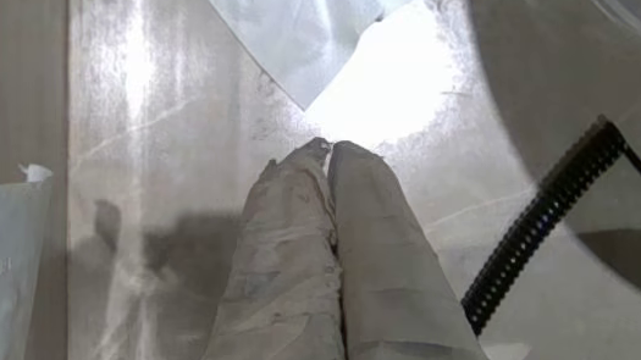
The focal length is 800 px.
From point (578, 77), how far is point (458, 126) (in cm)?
9.6

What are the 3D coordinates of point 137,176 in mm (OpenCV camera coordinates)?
(-137, -3, 583)

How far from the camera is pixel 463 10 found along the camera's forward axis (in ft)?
1.967

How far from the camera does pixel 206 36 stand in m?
0.585

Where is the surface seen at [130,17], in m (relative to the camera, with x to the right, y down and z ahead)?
(-0.142, -0.120, 0.583)

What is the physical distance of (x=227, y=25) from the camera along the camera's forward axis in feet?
1.913

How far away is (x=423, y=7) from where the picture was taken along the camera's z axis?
0.596 metres

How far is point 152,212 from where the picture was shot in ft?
1.917

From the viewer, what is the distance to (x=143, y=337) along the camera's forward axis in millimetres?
585

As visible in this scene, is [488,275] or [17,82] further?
[488,275]

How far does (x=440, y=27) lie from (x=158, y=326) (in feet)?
0.999

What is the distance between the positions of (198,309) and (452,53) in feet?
0.875

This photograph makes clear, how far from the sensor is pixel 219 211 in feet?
1.921

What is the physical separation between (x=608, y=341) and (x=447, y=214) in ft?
0.519

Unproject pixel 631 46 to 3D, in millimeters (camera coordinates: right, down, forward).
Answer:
(230, -98, 617)

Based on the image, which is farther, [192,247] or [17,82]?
[192,247]

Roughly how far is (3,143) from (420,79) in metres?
0.298

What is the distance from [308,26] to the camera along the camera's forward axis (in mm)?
578

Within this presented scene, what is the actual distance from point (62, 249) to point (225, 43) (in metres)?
0.194

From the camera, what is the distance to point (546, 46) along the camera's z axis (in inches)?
23.88
